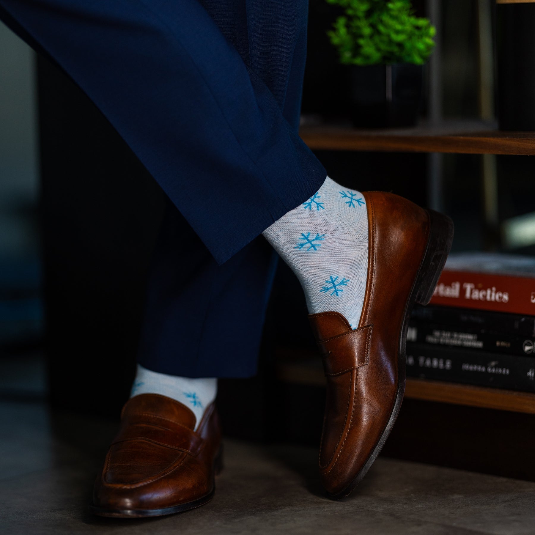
object length the shoe heel at <434, 256> ... 0.08 metres
the brown leather loafer at <375, 337> width ... 0.09 metres
the brown leather loafer at <375, 337> len ... 0.27 metres
the light blue dress sock at <327, 249> width (real) ... 0.08 metres
the black planter pot at <385, 94> est. width ... 0.08 metres
measured depth of the brown leather loafer at <375, 337> ... 1.06 metres
